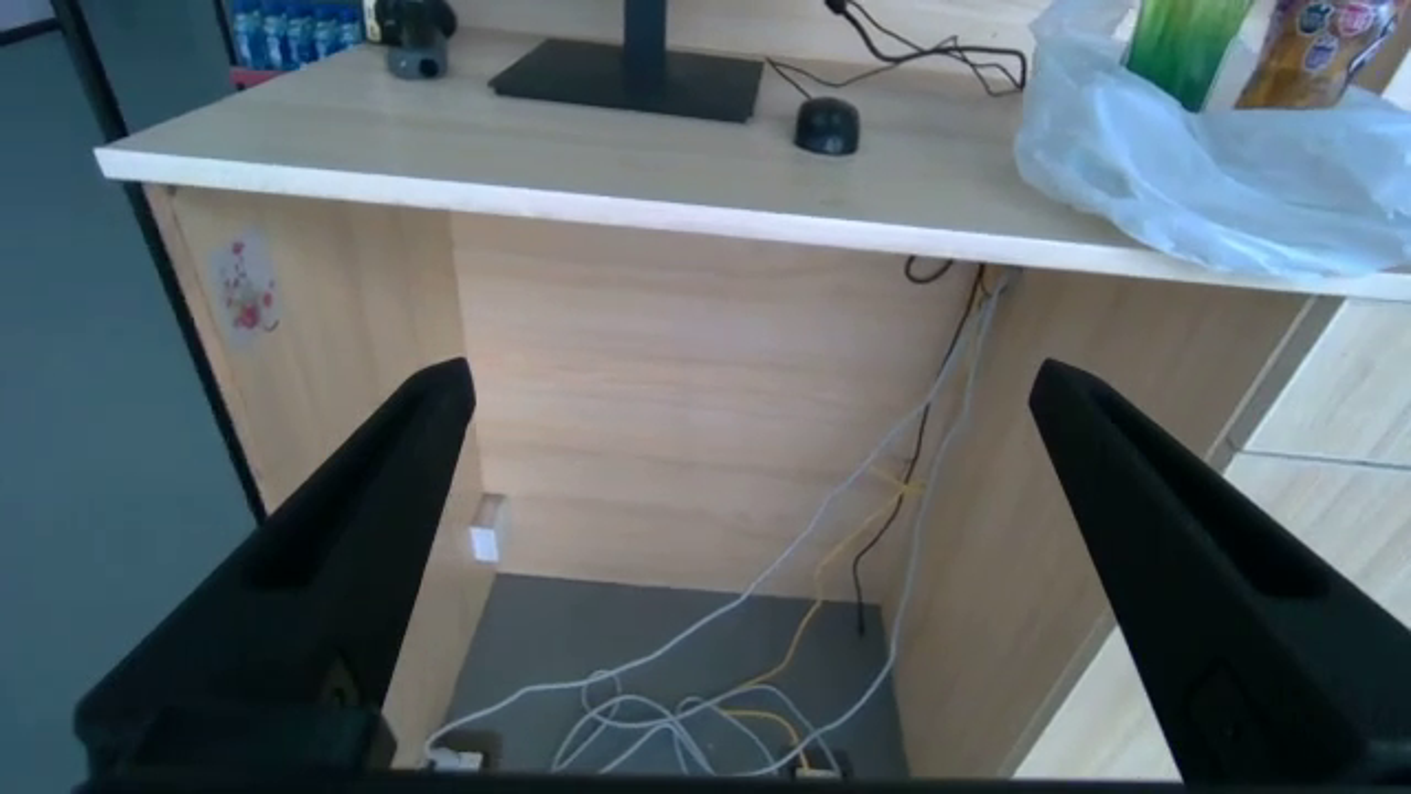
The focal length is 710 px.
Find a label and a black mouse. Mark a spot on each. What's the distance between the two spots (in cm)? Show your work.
Label: pixel (243, 267), depth ≈ 56.8 cm
Black mouse: pixel (830, 122), depth ≈ 54.3 cm
Offset across the image ≈ 47.9 cm
Depth offset = 56.8 - 54.3 = 2.5 cm
Distance = √(offset across the image² + depth offset²) = √(47.9² + 2.5²) = 48.0 cm
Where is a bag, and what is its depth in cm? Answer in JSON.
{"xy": [1257, 190], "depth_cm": 38.6}
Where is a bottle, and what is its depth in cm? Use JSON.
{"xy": [1326, 36], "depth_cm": 45.0}
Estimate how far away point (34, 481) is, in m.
1.416
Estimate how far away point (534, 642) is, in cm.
121.0
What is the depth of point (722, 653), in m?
1.220
